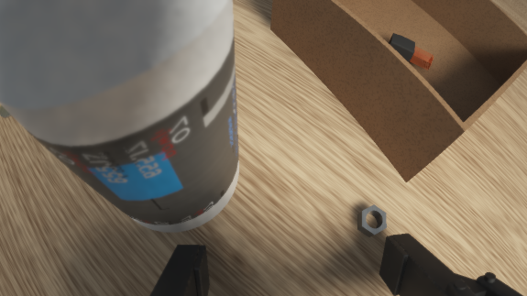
The end effector points straight at the nut after shifting 4.1 cm right and 1.4 cm up.
The distance from the fingertips to the bottle is 10.0 cm.
To reach the plug, the hand has to go right.
Straight-line range from the fingertips to the surface at column 420, row 147: 7.7 cm.
Going by the hand-eye camera, the hand must shift toward the plug up.
